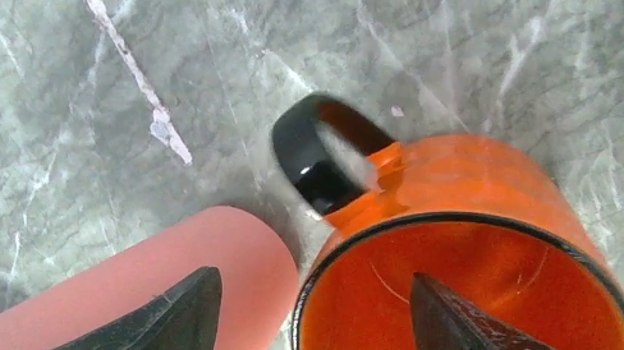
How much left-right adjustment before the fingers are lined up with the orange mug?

0.032 m right

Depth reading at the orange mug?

0.113 m

